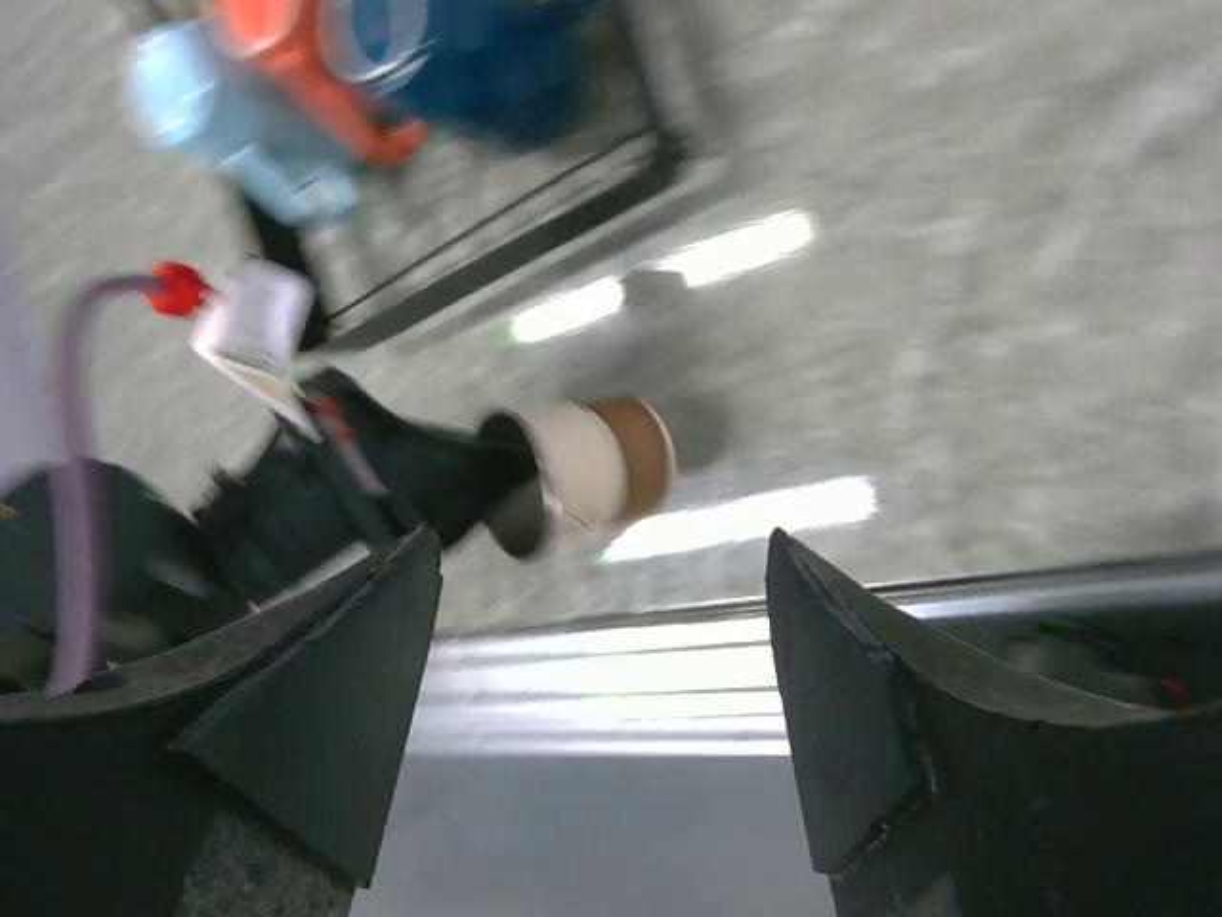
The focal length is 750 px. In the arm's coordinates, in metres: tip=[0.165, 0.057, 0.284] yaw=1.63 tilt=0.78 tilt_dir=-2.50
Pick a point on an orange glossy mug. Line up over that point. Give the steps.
Orange glossy mug: at (264, 33)
Spot straight below the gripper: (879, 373)
Offset right in the picture ≈ -0.280 m
Offset up in the picture ≈ 0.165 m
Picture right, in the arm's axes = (cos(yaw), sin(yaw)) = (cos(1.63), sin(1.63)) = (-0.059, 0.998)
Picture up, in the arm's axes = (-sin(yaw), cos(yaw)) = (-0.998, -0.059)
Move = offset right × picture right + offset up × picture up = -0.280 × (-0.059, 0.998) + 0.165 × (-0.998, -0.059) = (-0.148, -0.289) m
Target = tip + move = (0.165, 0.057) + (-0.148, -0.289) = (0.017, -0.232) m
Length of the move = √((-0.148)² + (-0.289)²) = 0.325 m
Lined up to begin with (within 0.02 m)? 0.325 ≥ 0.02, so no
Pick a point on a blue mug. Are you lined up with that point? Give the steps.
Blue mug: at (197, 104)
Spot straight below the gripper: (879, 373)
Offset right in the picture ≈ -0.331 m
Offset up in the picture ≈ 0.137 m
Picture right, in the arm's axes = (cos(yaw), sin(yaw)) = (cos(1.63), sin(1.63)) = (-0.059, 0.998)
Picture up, in the arm's axes = (-sin(yaw), cos(yaw)) = (-0.998, -0.059)
Move = offset right × picture right + offset up × picture up = -0.331 × (-0.059, 0.998) + 0.137 × (-0.998, -0.059) = (-0.117, -0.338) m
Target = tip + move = (0.165, 0.057) + (-0.117, -0.338) = (0.048, -0.281) m
Length of the move = √((-0.117)² + (-0.338)²) = 0.358 m
Lined up (within 0.02 m)? 0.358 ≥ 0.02, so no
